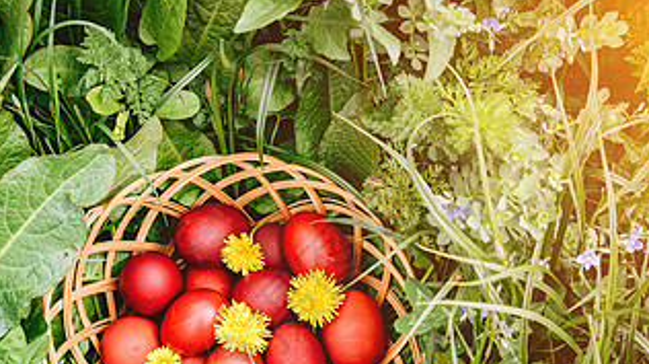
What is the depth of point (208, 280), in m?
0.77
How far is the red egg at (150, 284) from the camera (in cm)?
75.4
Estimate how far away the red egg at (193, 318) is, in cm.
74.6
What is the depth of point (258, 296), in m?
0.75
